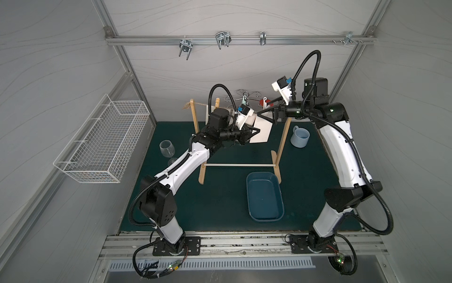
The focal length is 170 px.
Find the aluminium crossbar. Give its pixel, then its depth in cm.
(350, 39), 78.3 cm
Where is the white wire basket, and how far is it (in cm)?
(105, 151), 69.0 cm
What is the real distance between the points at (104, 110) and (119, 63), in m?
0.316
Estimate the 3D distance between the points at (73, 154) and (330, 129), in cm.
82.0
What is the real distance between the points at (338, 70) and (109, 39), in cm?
117.8
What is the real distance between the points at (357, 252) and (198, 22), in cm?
122.3
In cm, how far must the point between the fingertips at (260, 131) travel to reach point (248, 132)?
9.8
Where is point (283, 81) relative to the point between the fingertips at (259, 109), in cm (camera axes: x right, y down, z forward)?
6.2, -7.5, -10.1
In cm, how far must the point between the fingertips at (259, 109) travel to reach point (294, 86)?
14.9
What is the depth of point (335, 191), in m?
0.493
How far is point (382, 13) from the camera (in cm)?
75.3
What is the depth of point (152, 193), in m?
0.498
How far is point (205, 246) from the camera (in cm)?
75.7
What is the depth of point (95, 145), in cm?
67.9
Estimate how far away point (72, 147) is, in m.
0.598
